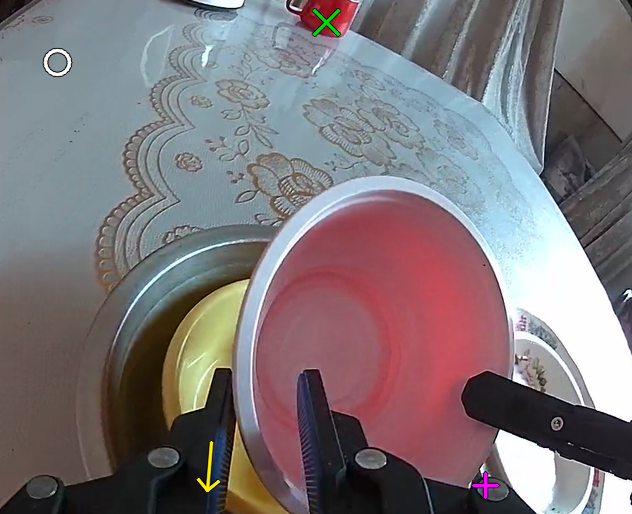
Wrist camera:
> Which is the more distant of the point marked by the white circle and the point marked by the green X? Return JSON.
{"estimate": "point marked by the green X"}
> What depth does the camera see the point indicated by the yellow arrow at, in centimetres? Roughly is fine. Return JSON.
{"estimate_cm": 6}
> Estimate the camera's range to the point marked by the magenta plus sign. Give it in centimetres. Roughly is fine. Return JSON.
{"estimate_cm": 6}
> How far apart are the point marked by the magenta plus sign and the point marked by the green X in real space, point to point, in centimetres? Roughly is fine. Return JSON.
{"estimate_cm": 73}
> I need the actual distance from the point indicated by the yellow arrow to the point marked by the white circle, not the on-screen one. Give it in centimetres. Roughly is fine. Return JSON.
{"estimate_cm": 38}
